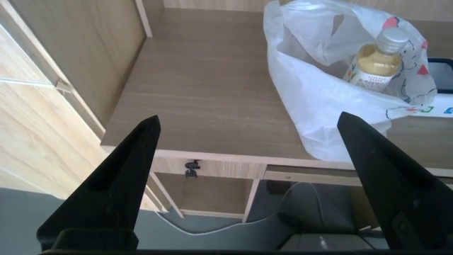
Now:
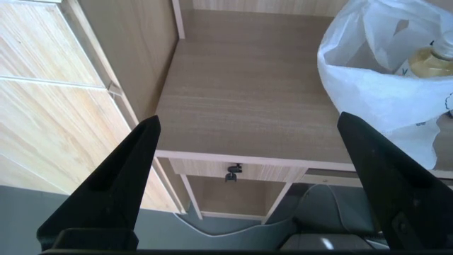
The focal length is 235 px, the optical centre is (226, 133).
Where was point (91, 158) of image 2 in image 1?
[60, 156]
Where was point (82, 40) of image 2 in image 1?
[17, 36]
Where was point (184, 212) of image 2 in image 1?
[165, 211]
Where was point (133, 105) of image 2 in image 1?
[89, 102]
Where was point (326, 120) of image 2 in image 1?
[282, 116]
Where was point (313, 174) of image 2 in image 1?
[275, 171]
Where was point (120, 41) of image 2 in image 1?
[68, 38]
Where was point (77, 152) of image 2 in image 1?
[44, 150]
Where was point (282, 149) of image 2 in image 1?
[236, 145]
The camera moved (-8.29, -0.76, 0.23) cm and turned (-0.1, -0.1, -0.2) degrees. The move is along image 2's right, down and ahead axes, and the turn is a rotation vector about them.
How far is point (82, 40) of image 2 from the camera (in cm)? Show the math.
Match in image 1: (17, 36)
Lens distortion: small
With the camera's turn undone = (17, 36) rotated by (0.1, 0.1, 0.2) degrees = (18, 35)
Parallax in x = 18 − 82 = -64 px
Pixels from centre = 18 − 226 = -208 px
Depth = (focal length × move right − pixels from centre × move ahead) ÷ parallax = (235 × (-8.29) − (-208) × 0.23) ÷ (-64) = (-1948.15 − (-47.84)) ÷ (-64) = -1900.31 ÷ (-64) = 29.7 cm
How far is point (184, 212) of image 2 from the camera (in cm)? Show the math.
Match in image 1: (165, 211)
Lens distortion: small
With the camera's turn undone = (165, 211) rotated by (0.1, 0.1, 0.2) degrees = (165, 210)
Parallax in x = 165 − 184 = -19 px
Pixels from centre = 165 − 226 = -61 px
Depth = (focal length × move right − pixels from centre × move ahead) ÷ parallax = (235 × (-8.29) − (-61) × 0.23) ÷ (-19) = (-1948.15 − (-14.03)) ÷ (-19) = -1934.12 ÷ (-19) = 101.8 cm
